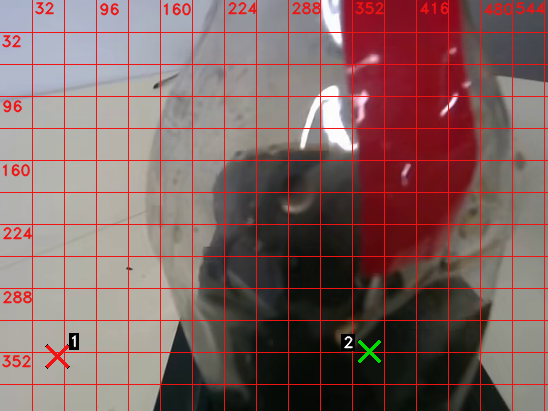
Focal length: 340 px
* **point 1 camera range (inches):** 5.6
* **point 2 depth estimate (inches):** 2.7
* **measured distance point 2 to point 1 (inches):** 5.4
